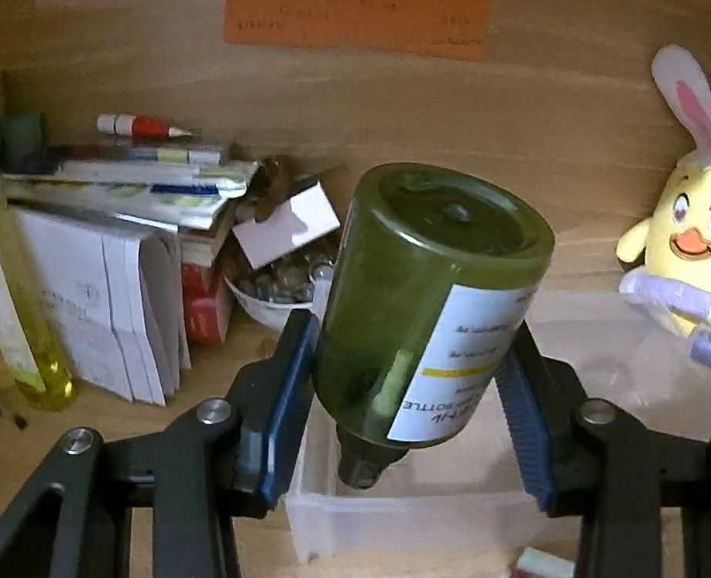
Q: camera to the spot at column 104, row 263 distance pls
A: 24.2 cm
Q: Is the distance from the camera to the spot at column 541, row 553 greater than the distance to the spot at column 527, row 352?
A: Yes
Q: At what distance from the camera does the spot at column 141, row 99 appear?
A: 33.9 cm
Q: The spot at column 561, row 427 and the spot at column 527, row 352: distance?
A: 2.3 cm
Q: Estimate how far from the lens the spot at column 561, row 427 is.
A: 7.6 cm
Q: How far is the spot at column 57, row 20 from where the picture was taken?
A: 29.1 cm
Q: Give me the range from the camera to the spot at column 449, row 294.
A: 7.9 cm
